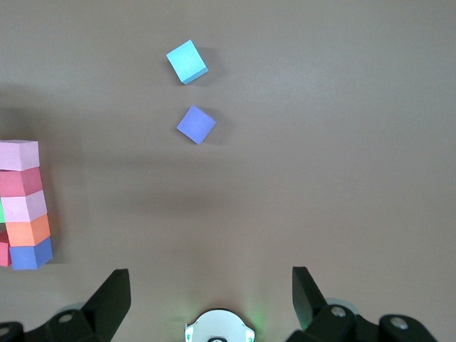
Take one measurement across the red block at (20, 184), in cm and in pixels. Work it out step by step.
Physical size: about 5.7 cm
Endpoints: (19, 171), (21, 196)
Size in pixels = sqrt((21 - 19)^2 + (196 - 171)^2) = 25 px
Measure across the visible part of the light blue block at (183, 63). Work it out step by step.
Physical size: about 5.8 cm
Endpoints: (175, 69), (199, 55)
Size in pixels = sqrt((199 - 175)^2 + (69 - 55)^2) = 28 px
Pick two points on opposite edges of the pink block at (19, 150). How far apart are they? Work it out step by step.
Physical size: about 6.6 cm
Endpoints: (19, 140), (19, 170)
Size in pixels = 170 - 140 = 30 px
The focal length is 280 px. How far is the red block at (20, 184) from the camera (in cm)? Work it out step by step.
Distance = focal length * physical size / size in pixels = 280 * 5.7 / 25 = 63.8 cm
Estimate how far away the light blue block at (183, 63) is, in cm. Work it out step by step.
Distance = focal length * physical size / size in pixels = 280 * 5.8 / 28 = 58.0 cm
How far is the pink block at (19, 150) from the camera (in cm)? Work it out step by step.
Distance = focal length * physical size / size in pixels = 280 * 6.6 / 30 = 61.6 cm
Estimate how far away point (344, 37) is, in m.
0.59
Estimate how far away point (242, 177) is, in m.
0.66
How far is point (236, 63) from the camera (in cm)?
60.9
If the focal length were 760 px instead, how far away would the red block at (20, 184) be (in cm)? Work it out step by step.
Distance = focal length * physical size / size in pixels = 760 * 5.7 / 25 = 173.3 cm
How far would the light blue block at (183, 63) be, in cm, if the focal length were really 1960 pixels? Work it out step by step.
Distance = focal length * physical size / size in pixels = 1960 * 5.8 / 28 = 406.0 cm
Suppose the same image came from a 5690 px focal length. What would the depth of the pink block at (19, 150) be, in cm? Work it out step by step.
Distance = focal length * physical size / size in pixels = 5690 * 6.6 / 30 = 1251.8 cm
